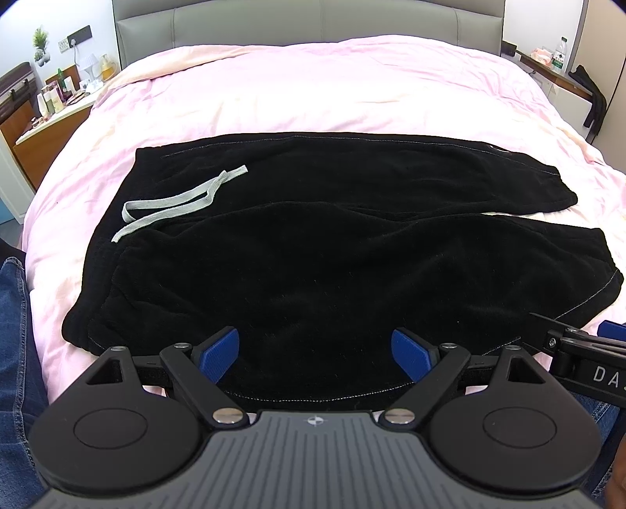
Query: How far off is point (205, 51) from whoever took this picture (mm)? Answer in a sentence.
Result: The camera is 752 mm from point (205, 51).
Query: 43 mm: is point (196, 392) farther than that from the camera?
Result: Yes.
Query: Could you estimate how far point (265, 449) is from the camera (mm)? Tell me briefly.
Result: Close to 50 mm.
Query: In this photo, does point (298, 329) lie less than 200 mm from the point the shot was taken from?
Result: No.
Query: Need depth of point (326, 331) from the camera. I need it in mm. Answer in a sentence.
Result: I'd say 292 mm.
